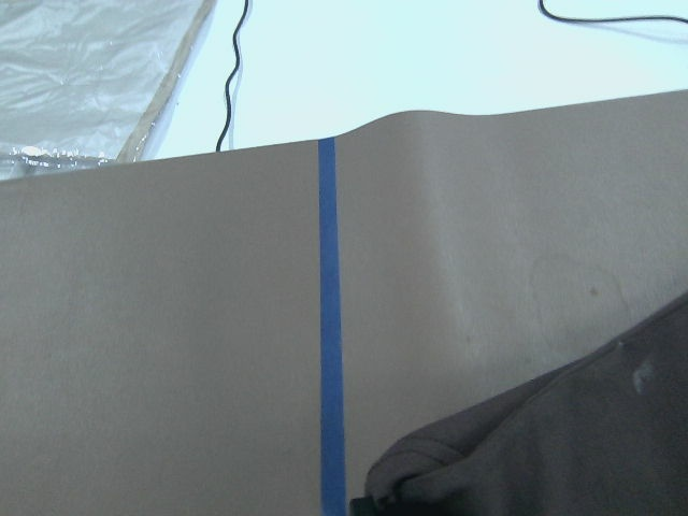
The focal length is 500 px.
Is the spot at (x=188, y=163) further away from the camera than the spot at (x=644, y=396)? Yep
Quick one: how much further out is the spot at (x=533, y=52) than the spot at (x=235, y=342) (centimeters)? 22.9 centimetres
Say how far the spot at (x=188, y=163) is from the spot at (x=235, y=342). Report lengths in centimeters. 12.8 centimetres
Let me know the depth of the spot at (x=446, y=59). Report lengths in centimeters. 48.2 centimetres
